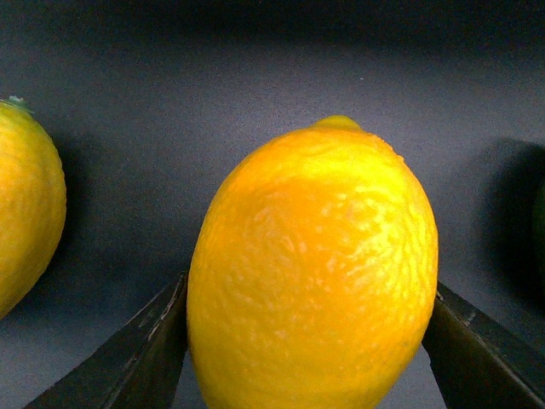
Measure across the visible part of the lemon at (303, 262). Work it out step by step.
Actual span: about 5.6 cm
Endpoints: (191, 262), (438, 262)
Span in pixels = 438 - 191 = 247 px
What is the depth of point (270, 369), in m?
0.065
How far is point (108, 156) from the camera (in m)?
0.132
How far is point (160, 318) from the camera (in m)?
0.073
